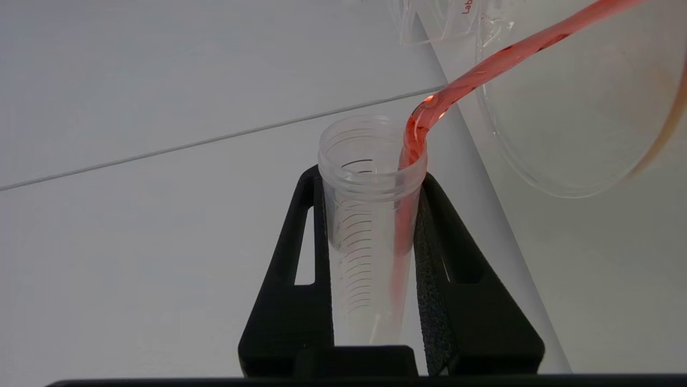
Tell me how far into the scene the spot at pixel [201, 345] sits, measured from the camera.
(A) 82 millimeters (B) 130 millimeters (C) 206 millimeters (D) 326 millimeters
(D)

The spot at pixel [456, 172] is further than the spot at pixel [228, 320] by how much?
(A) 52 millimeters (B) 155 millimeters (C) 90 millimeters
(A)

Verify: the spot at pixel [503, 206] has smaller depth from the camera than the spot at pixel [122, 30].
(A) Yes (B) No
(A)

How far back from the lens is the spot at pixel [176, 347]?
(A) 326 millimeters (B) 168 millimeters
(A)

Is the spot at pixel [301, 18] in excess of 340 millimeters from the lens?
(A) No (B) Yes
(B)

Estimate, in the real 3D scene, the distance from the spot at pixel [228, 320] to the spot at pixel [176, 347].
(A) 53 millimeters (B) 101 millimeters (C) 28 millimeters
(A)

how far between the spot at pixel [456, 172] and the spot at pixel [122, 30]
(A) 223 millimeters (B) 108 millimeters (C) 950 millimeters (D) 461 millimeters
(D)

